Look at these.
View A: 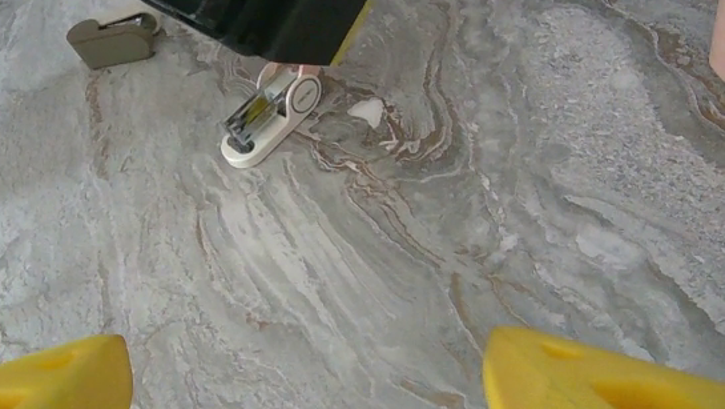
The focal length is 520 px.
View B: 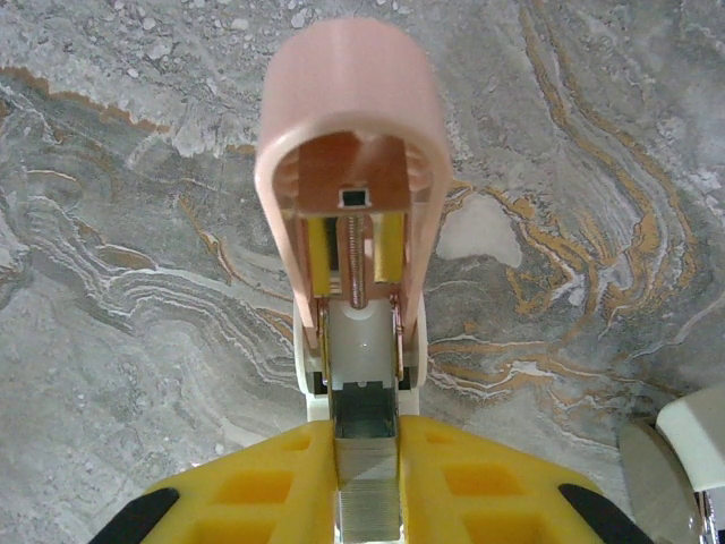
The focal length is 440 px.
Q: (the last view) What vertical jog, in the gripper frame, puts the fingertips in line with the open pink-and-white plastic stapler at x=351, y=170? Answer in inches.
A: Up 2.3 inches
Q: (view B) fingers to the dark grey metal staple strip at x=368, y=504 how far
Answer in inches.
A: 0.6 inches
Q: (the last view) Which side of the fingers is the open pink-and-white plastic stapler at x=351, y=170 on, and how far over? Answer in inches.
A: Left 0.1 inches
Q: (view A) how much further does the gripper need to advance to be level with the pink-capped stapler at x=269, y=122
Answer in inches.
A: 7.9 inches
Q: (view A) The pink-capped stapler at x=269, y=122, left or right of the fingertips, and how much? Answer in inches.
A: Left 0.7 inches
